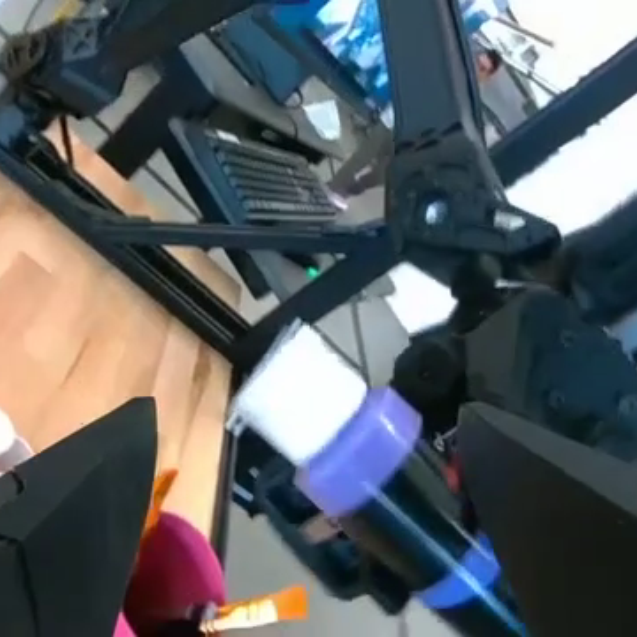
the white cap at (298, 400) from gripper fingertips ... 1.2 in
